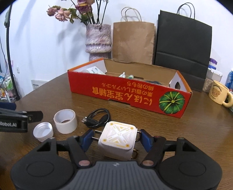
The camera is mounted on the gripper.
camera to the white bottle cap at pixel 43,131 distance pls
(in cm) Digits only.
15.9
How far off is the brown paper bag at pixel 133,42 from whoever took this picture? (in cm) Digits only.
44.6
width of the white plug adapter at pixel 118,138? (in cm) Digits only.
3.9
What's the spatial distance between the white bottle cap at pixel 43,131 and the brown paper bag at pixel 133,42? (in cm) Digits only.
49.4
